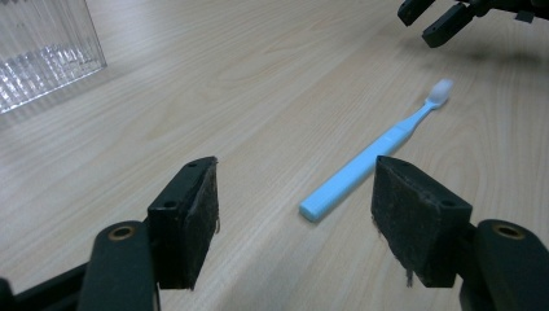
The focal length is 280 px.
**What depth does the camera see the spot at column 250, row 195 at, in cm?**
It's roughly 16.4 cm from the lens.

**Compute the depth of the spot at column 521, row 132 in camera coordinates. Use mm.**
About 222 mm from the camera.

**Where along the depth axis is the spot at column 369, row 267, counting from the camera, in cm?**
13.8 cm.

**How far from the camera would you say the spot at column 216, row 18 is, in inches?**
13.8 in, roughly.

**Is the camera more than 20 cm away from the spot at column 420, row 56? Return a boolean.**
True

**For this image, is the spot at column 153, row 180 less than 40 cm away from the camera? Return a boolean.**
True

